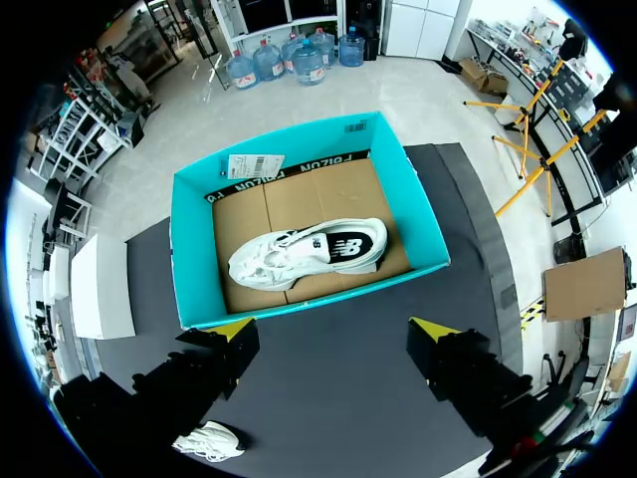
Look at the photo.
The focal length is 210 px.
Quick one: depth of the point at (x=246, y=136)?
1.433 m.

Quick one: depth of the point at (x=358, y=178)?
0.441 m.

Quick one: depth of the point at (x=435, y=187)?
0.443 m.

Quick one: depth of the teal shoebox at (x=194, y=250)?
0.329 m.

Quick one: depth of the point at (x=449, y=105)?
1.488 m.

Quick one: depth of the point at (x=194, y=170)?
0.314 m.

